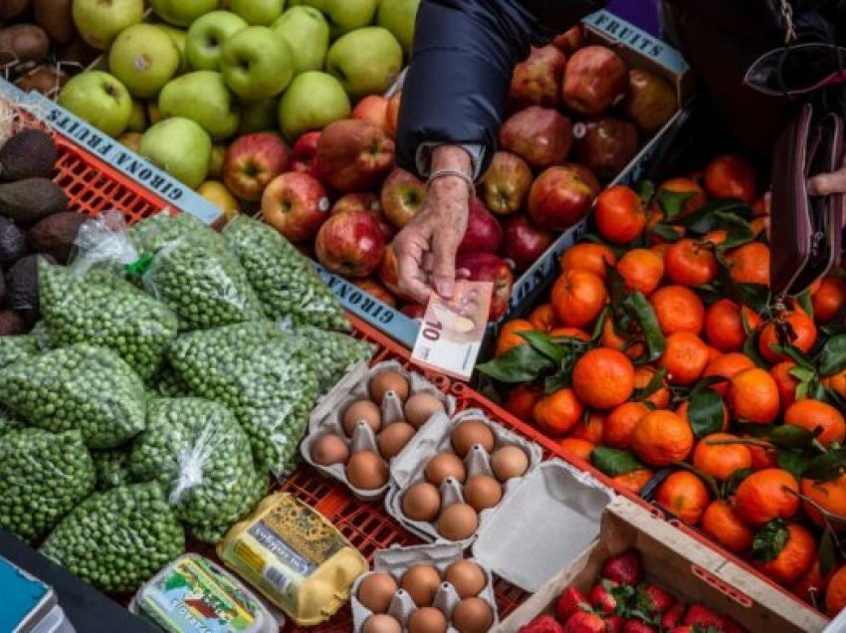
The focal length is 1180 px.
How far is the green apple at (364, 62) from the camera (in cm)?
376.2
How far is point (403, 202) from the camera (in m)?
3.330
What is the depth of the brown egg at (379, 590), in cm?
238.9
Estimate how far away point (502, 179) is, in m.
3.428
